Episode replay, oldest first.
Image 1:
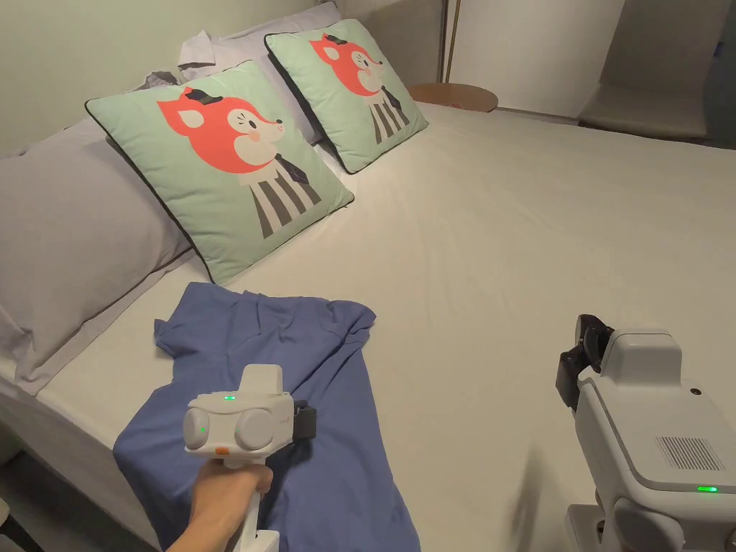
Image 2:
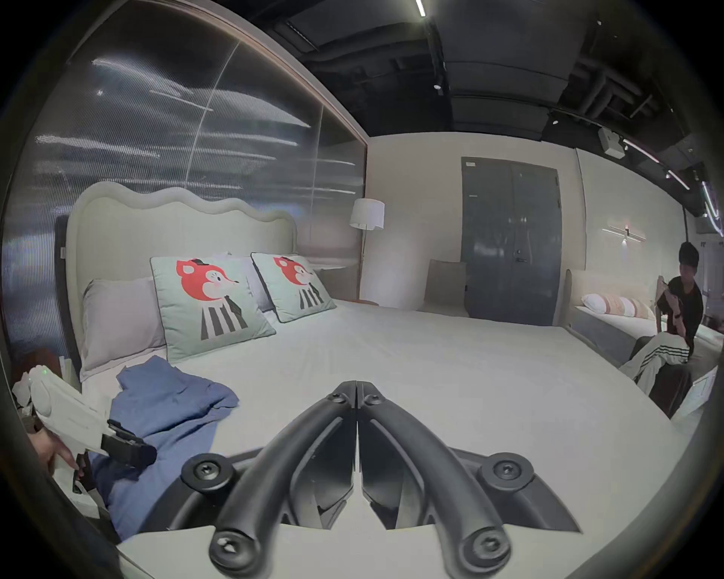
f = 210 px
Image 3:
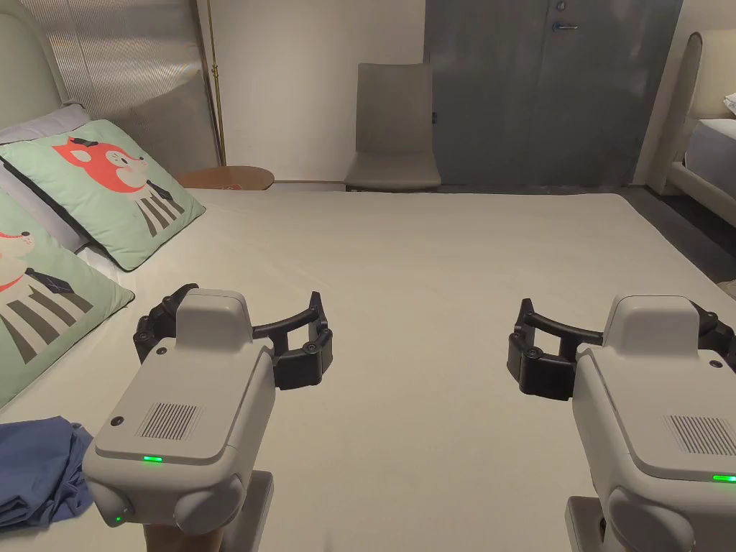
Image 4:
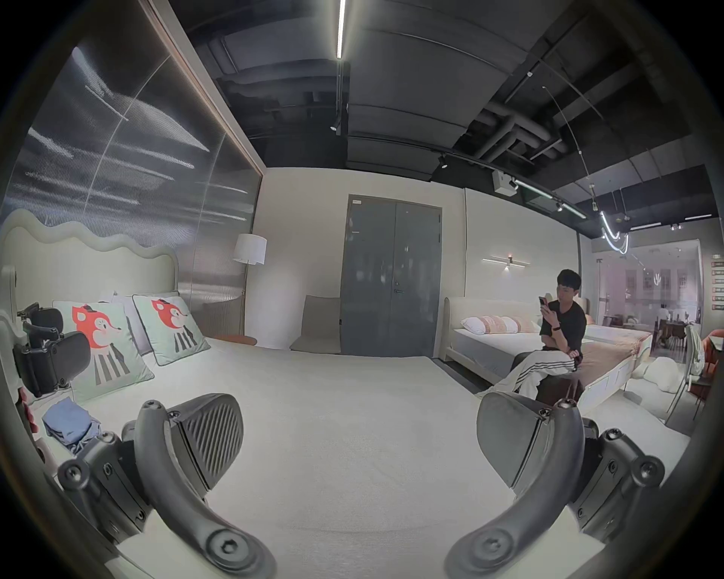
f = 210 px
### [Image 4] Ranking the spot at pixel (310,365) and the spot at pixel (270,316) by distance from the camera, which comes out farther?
The spot at pixel (270,316)

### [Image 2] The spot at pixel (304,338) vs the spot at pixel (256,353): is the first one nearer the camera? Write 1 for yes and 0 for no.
0

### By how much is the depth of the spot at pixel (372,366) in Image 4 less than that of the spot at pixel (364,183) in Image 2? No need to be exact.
174cm

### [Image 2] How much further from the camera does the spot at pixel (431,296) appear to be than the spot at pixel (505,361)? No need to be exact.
136cm

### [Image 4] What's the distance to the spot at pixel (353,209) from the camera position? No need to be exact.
295cm

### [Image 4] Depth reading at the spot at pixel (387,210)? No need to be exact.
299cm

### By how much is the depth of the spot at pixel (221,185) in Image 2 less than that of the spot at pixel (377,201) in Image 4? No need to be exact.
198cm

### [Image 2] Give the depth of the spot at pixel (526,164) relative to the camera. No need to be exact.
200cm

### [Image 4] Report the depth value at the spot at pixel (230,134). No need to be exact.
168cm

